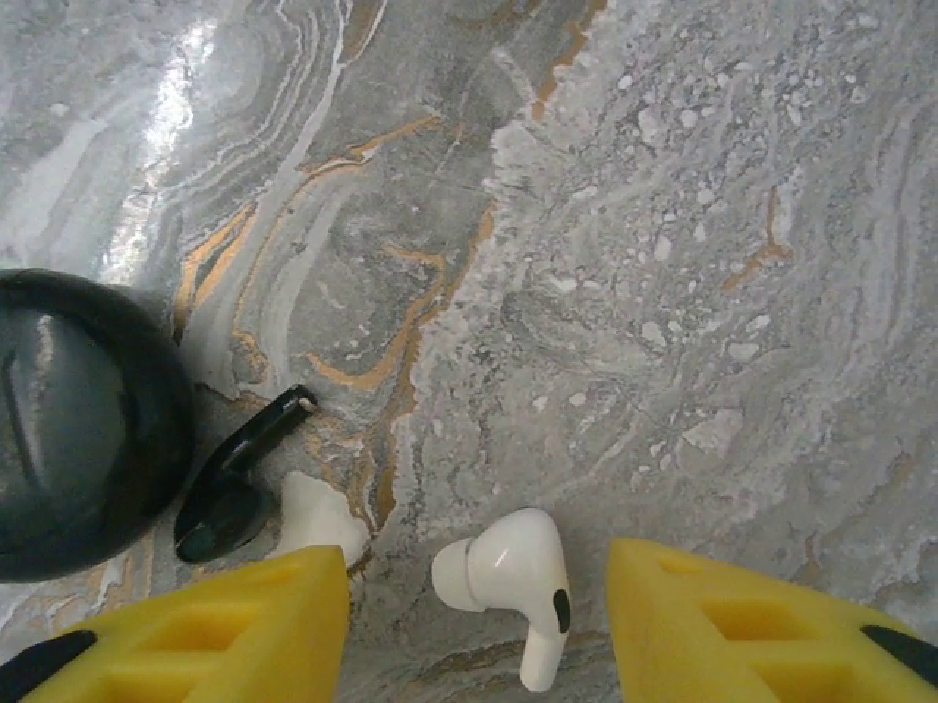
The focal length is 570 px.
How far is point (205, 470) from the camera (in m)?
0.097
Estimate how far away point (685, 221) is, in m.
0.105
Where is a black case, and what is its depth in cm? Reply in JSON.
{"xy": [81, 425], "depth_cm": 8.4}
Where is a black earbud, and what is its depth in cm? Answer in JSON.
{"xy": [235, 491], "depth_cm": 9.6}
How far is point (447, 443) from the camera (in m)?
0.104
